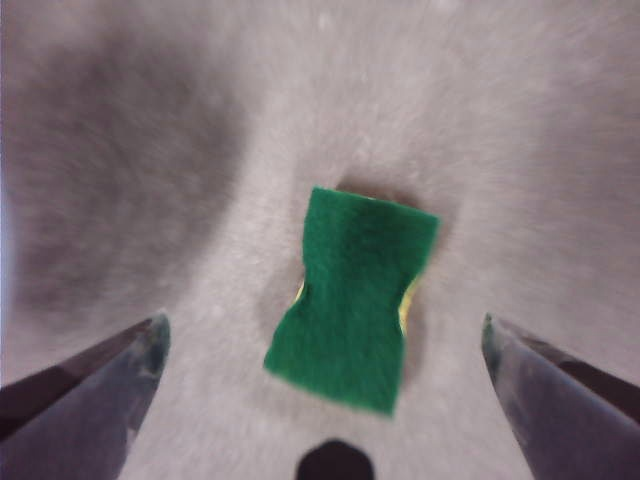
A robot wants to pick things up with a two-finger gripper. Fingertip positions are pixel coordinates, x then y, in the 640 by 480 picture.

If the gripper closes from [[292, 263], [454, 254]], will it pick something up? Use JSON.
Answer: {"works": true}

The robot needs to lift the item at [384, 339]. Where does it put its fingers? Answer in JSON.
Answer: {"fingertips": [[285, 277], [429, 317]]}

